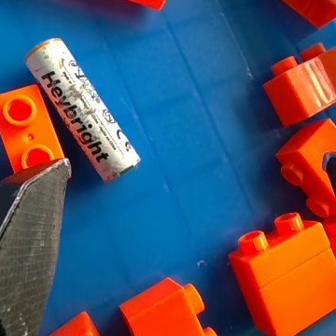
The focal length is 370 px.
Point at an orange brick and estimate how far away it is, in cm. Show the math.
Location: (24, 126)
Edges: (1, 136), (49, 118)
Size in pixels = sqrt((49 - 1)^2 + (136 - 118)^2) = 51 px
Real size: about 1.4 cm
Distance = focal length * real size / size in pixels = 370 * 1.4 / 51 = 10.2 cm
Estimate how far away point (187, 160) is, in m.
0.13
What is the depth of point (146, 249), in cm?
11.9
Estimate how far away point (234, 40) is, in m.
0.14
